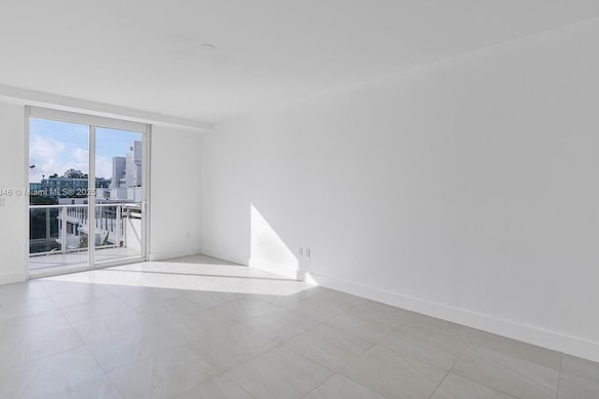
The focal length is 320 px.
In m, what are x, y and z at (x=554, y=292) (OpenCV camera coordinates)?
(2.09, 0.76, 2.68)

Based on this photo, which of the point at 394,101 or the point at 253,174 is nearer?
the point at 394,101

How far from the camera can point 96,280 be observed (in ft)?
14.7

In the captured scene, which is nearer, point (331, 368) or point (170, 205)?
point (331, 368)

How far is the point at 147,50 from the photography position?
2.89 m

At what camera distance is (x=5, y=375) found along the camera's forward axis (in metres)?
2.22

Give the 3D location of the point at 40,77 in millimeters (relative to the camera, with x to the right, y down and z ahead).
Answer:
(-2887, -1361, 3479)

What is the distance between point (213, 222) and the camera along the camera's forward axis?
20.2 ft

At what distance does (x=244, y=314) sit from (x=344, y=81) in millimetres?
2884

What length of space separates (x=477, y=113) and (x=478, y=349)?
208 cm

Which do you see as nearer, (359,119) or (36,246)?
(359,119)

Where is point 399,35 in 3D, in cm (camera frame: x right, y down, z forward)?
(84, -139, 269)

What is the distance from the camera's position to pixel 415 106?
3427 millimetres

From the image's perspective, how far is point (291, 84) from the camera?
388 cm

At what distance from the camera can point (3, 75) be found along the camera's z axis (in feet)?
11.2

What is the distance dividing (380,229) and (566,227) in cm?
166

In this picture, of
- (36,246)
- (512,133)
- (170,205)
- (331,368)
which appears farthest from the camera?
(170,205)

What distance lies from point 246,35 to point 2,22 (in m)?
1.84

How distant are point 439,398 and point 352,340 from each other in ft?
2.88

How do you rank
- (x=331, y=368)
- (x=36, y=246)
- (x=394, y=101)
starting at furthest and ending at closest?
(x=36, y=246), (x=394, y=101), (x=331, y=368)

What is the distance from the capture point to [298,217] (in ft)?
15.2

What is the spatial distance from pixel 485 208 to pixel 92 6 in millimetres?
3598

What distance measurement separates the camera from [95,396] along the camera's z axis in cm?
202
